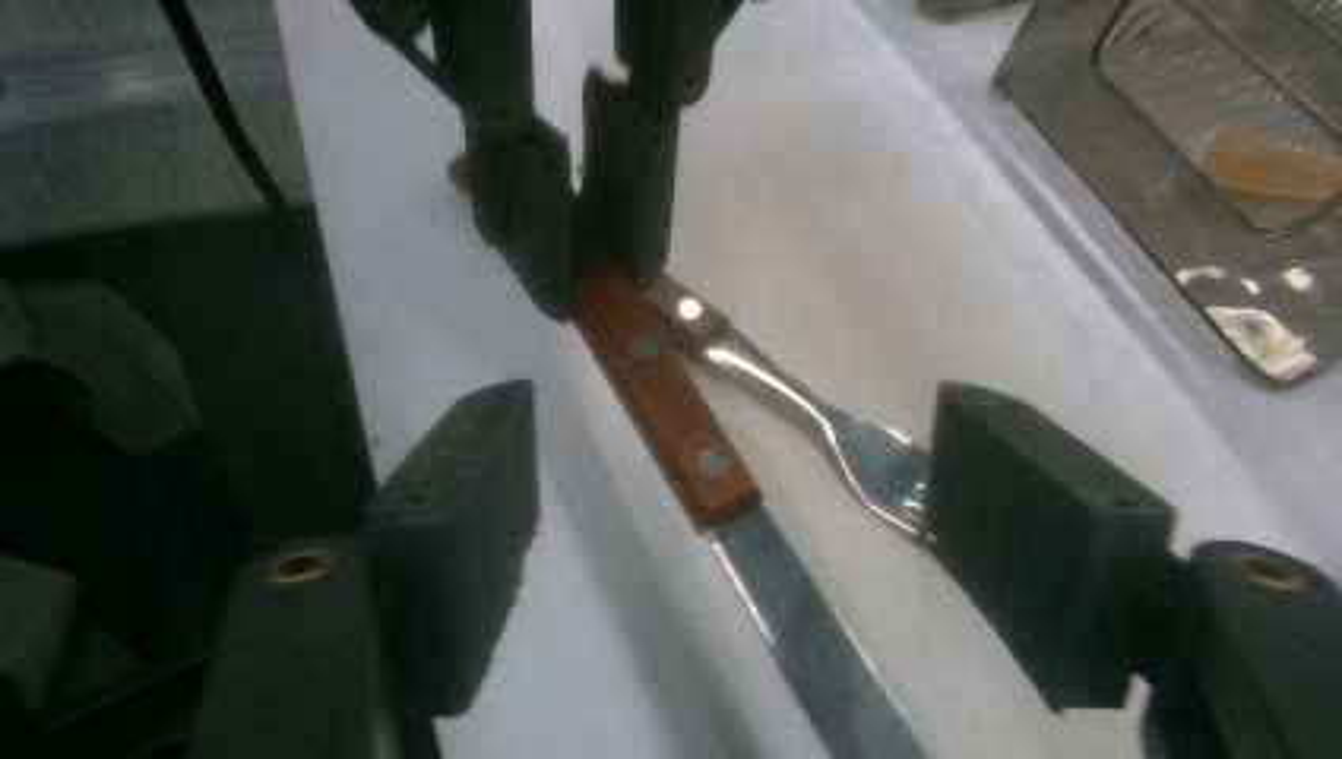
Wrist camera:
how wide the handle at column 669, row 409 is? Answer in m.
0.013 m
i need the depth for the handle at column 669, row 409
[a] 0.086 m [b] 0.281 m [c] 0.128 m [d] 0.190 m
c
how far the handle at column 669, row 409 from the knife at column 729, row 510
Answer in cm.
2.1 cm
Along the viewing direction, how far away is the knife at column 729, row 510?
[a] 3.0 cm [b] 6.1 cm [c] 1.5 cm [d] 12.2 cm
d
